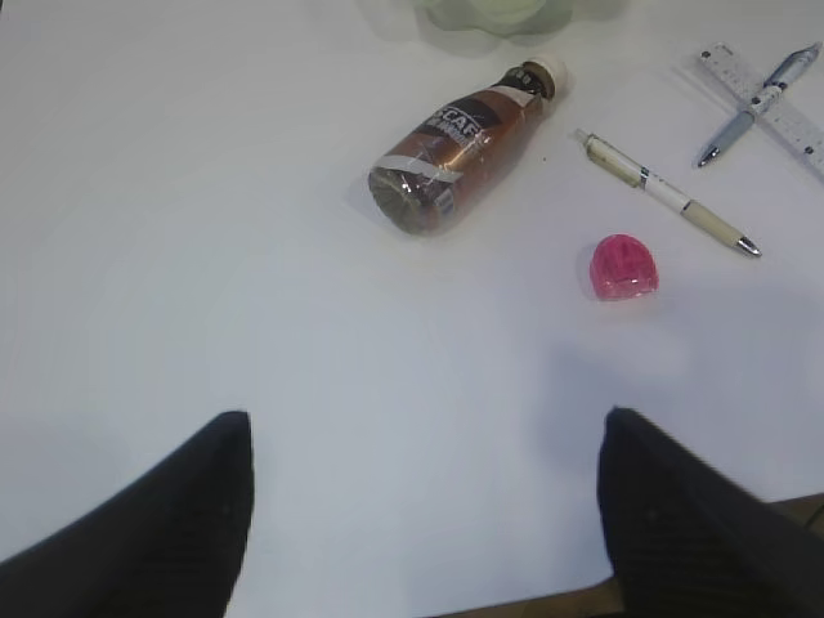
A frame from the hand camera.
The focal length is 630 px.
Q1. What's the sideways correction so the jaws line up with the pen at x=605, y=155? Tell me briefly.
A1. Looks like 5.2 inches to the right.

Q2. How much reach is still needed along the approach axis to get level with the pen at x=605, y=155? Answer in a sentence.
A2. The pen at x=605, y=155 is 13.9 inches ahead.

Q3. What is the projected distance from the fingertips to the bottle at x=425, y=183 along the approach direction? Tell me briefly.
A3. 11.5 inches more.

